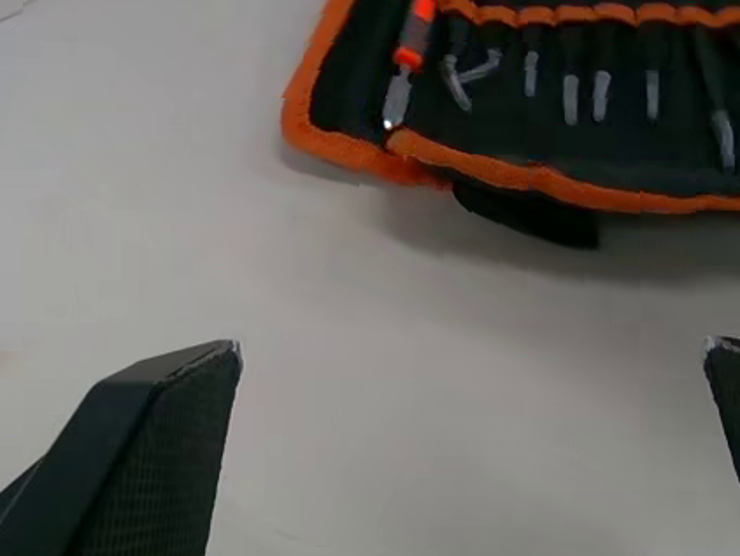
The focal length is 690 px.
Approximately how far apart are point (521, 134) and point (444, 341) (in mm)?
86

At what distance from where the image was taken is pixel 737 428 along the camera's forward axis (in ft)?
0.295

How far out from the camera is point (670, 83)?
9.38 inches

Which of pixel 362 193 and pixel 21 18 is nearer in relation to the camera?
pixel 362 193

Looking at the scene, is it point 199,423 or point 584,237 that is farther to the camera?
point 584,237

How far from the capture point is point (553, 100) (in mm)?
238

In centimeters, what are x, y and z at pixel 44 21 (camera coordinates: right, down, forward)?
(-14.7, -11.5, 32.0)

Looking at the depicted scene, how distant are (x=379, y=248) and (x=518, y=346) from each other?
0.053 meters

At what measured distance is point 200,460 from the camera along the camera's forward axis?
3.39 inches

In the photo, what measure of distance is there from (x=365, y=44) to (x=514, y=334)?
0.133 meters

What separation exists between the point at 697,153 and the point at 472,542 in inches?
5.85

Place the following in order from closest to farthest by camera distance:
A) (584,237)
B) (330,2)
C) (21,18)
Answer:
1. (584,237)
2. (330,2)
3. (21,18)

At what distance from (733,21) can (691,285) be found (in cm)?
13.1

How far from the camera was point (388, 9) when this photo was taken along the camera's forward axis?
0.873 ft

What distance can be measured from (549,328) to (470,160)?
51 millimetres

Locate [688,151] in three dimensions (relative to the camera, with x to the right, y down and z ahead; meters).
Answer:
(0.103, -0.041, 0.216)

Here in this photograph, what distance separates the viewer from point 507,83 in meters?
0.246

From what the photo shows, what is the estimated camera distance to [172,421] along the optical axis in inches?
2.98

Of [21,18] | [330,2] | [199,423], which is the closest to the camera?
[199,423]

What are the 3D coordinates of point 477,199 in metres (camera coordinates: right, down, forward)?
(0.033, -0.024, 0.209)

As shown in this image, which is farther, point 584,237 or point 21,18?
point 21,18

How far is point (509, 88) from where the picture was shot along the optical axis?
0.244m

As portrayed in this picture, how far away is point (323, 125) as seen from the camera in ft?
0.748
